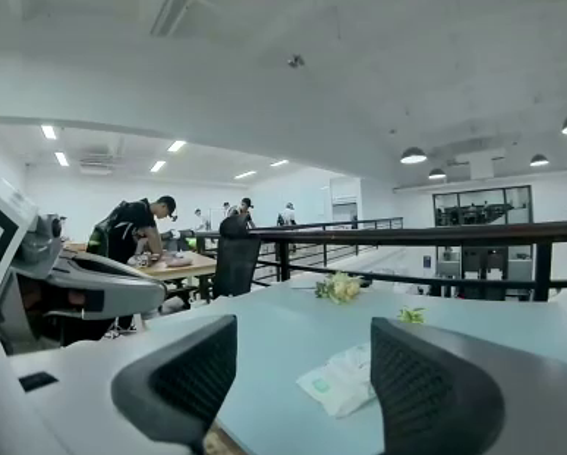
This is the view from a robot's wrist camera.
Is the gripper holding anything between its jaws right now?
No, the jaws are open and not gripping anything.
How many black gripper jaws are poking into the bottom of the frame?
There are two black gripper jaws.
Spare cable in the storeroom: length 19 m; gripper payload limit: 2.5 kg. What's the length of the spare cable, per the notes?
19 m
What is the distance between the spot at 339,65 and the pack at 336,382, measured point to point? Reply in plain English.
Around 3.84 m.
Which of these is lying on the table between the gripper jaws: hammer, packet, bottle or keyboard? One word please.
Packet
